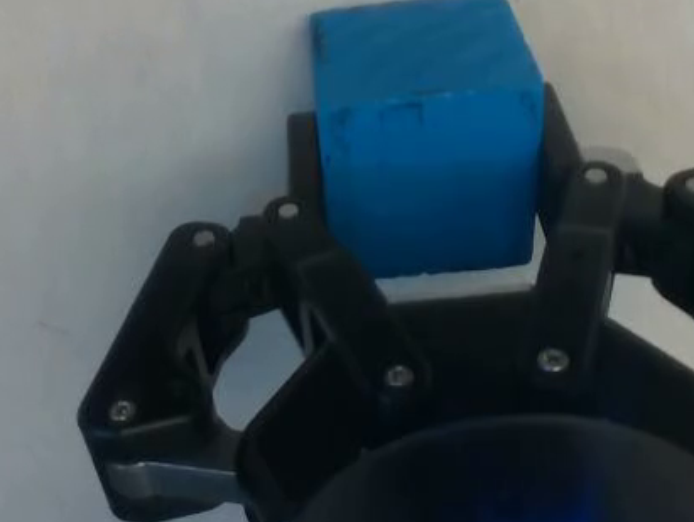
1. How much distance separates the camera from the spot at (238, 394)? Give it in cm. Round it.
approximately 34 cm
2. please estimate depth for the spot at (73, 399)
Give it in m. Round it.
approximately 0.34 m
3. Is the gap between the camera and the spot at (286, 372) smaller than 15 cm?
no
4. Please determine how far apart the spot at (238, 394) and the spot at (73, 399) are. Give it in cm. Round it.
approximately 6 cm
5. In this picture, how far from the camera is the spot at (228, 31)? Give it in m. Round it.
approximately 0.26 m
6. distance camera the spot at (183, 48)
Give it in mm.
approximately 265 mm
